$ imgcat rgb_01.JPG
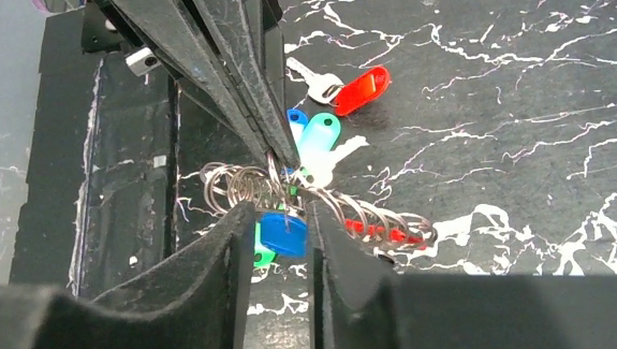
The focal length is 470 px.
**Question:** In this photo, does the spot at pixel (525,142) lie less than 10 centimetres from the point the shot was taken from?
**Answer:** No

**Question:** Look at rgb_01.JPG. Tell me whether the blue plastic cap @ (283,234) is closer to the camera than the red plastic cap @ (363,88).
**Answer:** Yes

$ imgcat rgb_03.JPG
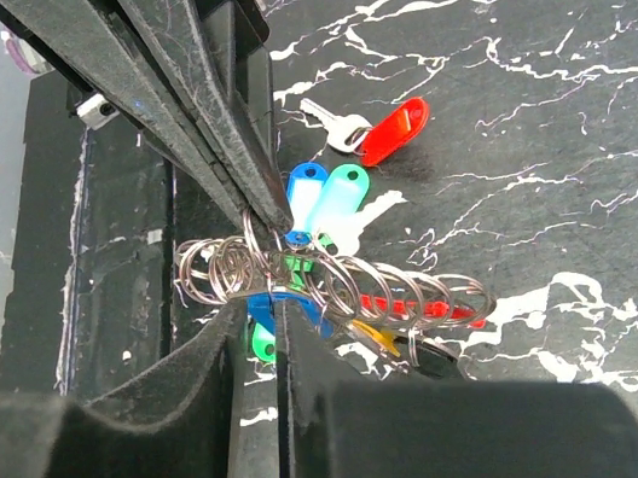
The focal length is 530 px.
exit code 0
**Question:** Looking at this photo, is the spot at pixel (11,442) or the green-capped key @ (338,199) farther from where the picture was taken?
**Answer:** The green-capped key @ (338,199)

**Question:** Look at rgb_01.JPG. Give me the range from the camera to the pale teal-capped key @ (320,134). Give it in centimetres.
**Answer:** ~32.4 centimetres

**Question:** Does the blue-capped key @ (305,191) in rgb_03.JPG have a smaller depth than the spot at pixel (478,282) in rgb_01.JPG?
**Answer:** No

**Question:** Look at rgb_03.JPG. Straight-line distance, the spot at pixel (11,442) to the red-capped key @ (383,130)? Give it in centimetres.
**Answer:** ~26.4 centimetres

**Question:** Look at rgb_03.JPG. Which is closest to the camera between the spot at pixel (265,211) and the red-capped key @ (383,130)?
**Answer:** The spot at pixel (265,211)

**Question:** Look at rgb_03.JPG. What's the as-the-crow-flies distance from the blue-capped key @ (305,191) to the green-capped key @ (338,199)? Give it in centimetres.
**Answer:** ~2.2 centimetres

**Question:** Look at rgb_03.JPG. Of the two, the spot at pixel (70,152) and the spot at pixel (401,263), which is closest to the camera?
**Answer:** The spot at pixel (401,263)

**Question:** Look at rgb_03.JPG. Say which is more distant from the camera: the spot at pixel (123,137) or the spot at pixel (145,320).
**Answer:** The spot at pixel (123,137)

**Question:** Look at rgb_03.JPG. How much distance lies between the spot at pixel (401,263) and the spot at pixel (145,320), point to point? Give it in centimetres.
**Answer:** ~15.2 centimetres

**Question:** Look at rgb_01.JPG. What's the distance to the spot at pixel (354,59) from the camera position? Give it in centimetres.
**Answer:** ~34.7 centimetres

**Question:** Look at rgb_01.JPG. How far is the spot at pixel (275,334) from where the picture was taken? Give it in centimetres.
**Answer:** ~28.5 centimetres

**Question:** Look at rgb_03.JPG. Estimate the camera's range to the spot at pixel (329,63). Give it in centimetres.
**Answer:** ~33.0 centimetres

